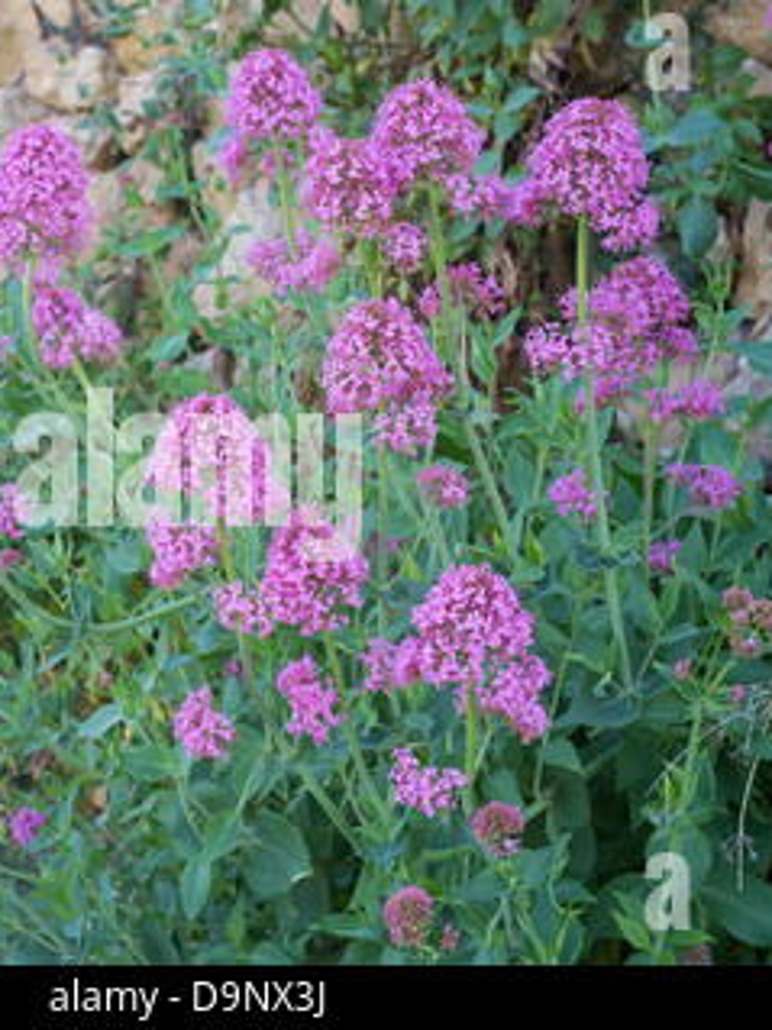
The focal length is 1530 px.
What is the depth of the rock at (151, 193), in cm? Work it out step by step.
Opposite edges: (133, 160), (168, 226)
Physical size ≈ 18.2 cm
Apparent size = √((168 − 133)² + (226 − 160)²) = 75 px
Distance from the camera = focal length × physical size ÷ apparent size = 1530 × 18.2 ÷ 75 = 371.3 cm
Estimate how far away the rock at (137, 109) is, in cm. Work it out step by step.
Opposite edges: (144, 71), (128, 154)
Physical size ≈ 20.9 cm
Apparent size = √((144 − 128)² + (154 − 71)²) = 85 px
Distance from the camera = focal length × physical size ÷ apparent size = 1530 × 20.9 ÷ 85 = 376.2 cm
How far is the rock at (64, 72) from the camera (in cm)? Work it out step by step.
Opposite edges: (23, 76), (117, 76)
Physical size ≈ 24.2 cm
Apparent size = 117 − 23 = 94 px
Distance from the camera = focal length × physical size ÷ apparent size = 1530 × 24.2 ÷ 94 = 393.9 cm
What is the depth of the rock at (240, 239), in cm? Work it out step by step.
Opposite edges: (262, 180), (215, 320)
Physical size ≈ 33.4 cm
Apparent size = √((262 − 215)² + (320 − 180)²) = 148 px
Distance from the camera = focal length × physical size ÷ apparent size = 1530 × 33.4 ÷ 148 = 345.3 cm
